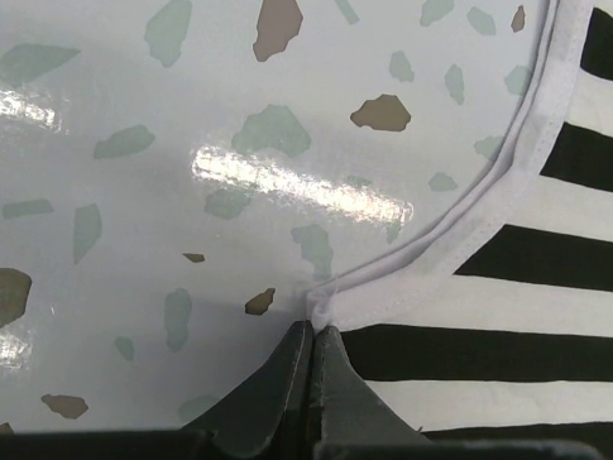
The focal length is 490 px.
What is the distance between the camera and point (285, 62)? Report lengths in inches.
Approximately 5.5 in.

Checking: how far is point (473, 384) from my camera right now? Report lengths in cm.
It's about 16.9 cm away.

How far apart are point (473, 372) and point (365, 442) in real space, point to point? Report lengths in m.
Looks like 0.116 m.

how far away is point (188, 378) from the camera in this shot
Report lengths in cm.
Roughly 14.3 cm from the viewpoint.

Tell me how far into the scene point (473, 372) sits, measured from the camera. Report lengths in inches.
The depth is 6.6 in.

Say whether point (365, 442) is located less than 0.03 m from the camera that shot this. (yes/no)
no

